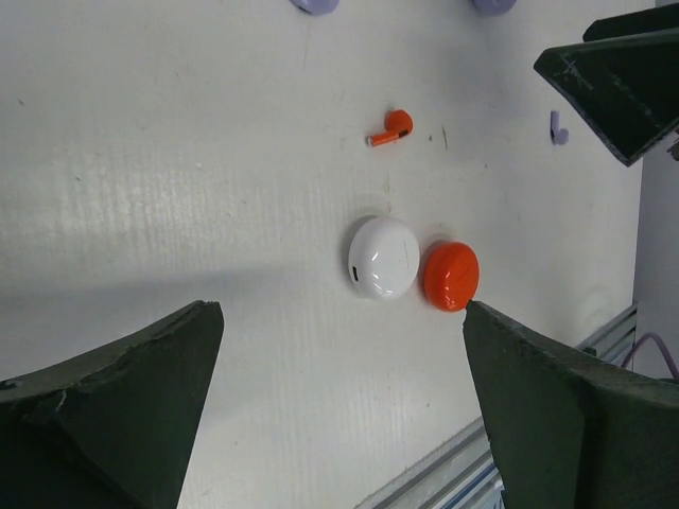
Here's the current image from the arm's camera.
Say the depth of pixel 398,20.
=> ~246 mm
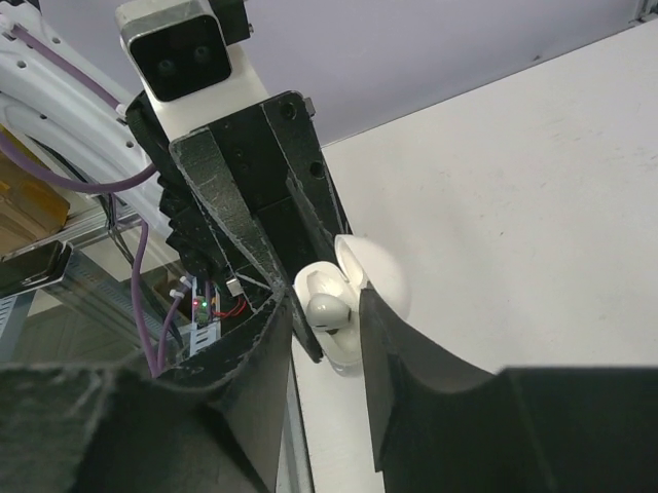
Say the depth of pixel 289,66.
=> ~657 mm
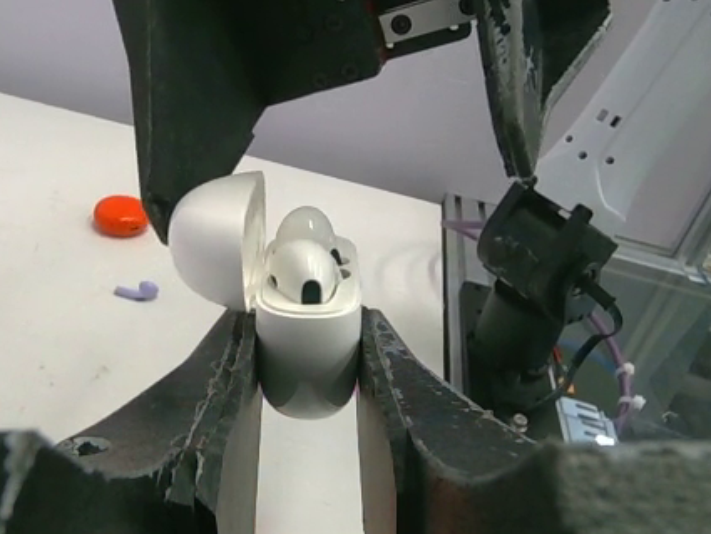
Say the depth of pixel 452,121.
=> ~773 mm
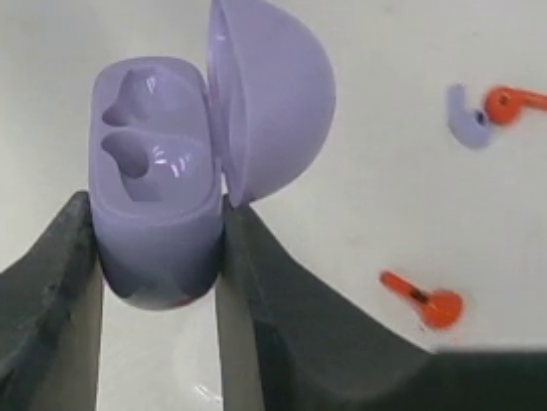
Say the depth of pixel 481,148.
=> ~347 mm
